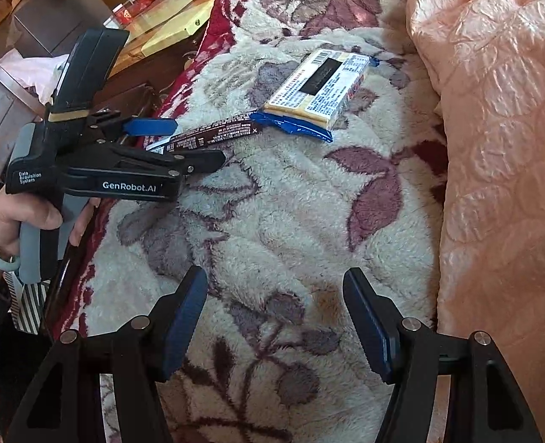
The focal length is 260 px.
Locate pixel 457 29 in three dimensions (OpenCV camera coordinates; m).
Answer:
(0.136, -0.140, 0.116)

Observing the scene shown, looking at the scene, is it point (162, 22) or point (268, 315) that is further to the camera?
point (162, 22)

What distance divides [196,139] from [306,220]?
130 mm

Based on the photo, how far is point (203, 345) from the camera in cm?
15.3

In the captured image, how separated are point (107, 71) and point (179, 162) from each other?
79 mm

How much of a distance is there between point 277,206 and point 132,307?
5.61 inches

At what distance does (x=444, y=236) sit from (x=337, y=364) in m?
0.09

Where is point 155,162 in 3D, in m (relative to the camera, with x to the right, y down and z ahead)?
(-0.077, -0.038, 0.158)

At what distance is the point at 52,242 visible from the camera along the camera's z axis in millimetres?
154

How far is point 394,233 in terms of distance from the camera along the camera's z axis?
14.7 cm

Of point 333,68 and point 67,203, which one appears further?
point 333,68

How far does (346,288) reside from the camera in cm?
11.1

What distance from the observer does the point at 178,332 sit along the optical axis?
3.18 inches

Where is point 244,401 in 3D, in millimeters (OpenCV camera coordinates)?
(-17, 110, 132)

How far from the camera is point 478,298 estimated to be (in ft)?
0.33

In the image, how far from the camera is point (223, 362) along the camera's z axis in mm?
146

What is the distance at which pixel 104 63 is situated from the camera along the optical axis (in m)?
0.11

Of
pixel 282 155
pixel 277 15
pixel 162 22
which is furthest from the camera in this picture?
pixel 162 22

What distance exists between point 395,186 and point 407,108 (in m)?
0.08

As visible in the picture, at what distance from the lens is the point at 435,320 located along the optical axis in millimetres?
117

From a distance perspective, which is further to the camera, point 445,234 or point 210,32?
point 210,32

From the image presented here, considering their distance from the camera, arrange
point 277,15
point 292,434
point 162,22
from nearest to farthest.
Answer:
point 292,434, point 277,15, point 162,22

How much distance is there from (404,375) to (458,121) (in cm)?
14.3
